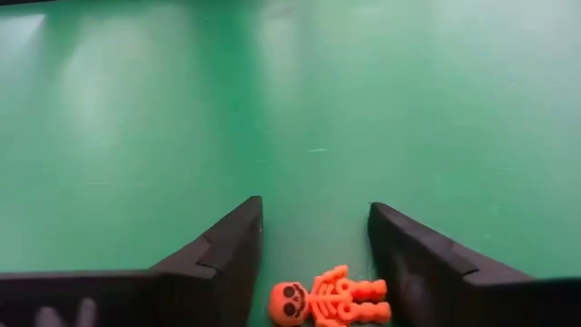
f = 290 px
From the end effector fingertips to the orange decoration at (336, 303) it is 0.032 m.
